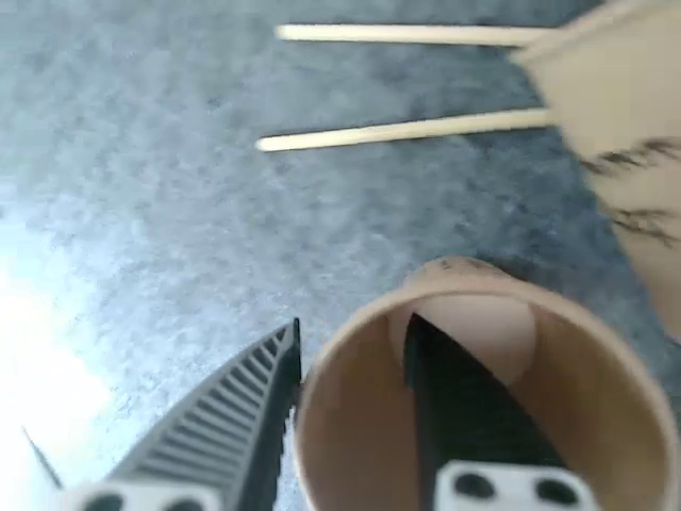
Which is farther from the spot the photo was taken from, the point at <45, 344> or the point at <435, 45>? Answer in a sentence.
The point at <45, 344> lies farther out.
Along the viewing direction, how far away is the point at <27, 92>? Tell me briefly.
Approximately 256 mm.
Range to the point at <493, 334>? Tell me briefly.
Roughly 165 mm from the viewpoint.
Are the camera and the point at <378, 133> more than 300 mm apart? (yes/no)
no
how far between the point at <45, 344> and the point at <493, 334>
Tell me briefly.
Somewhere around 257 mm.
the point at <429, 82> further from lens than the point at <315, 285>
(yes/no)
no
